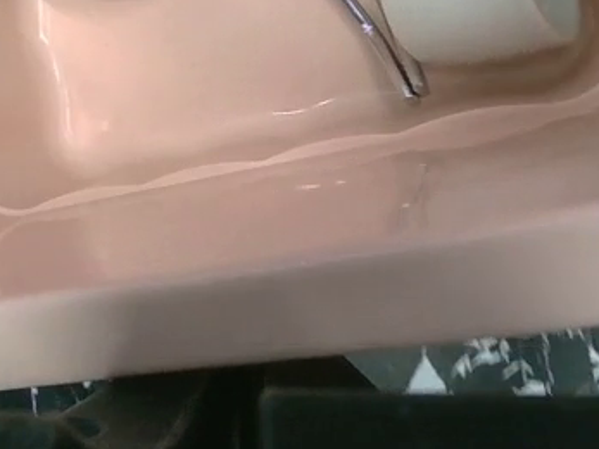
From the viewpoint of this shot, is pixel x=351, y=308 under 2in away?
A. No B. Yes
A
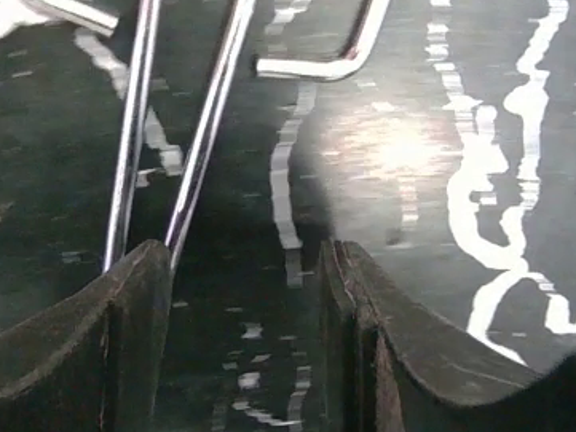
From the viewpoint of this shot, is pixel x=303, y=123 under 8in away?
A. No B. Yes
B
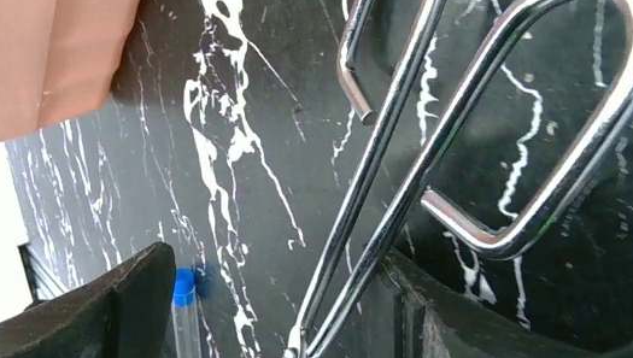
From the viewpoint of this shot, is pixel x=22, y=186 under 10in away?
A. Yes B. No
B
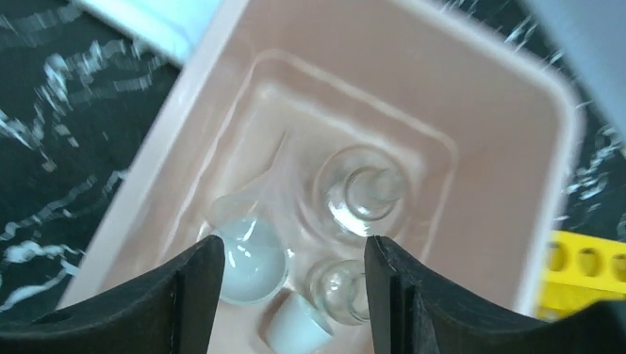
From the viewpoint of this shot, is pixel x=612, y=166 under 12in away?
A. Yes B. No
B
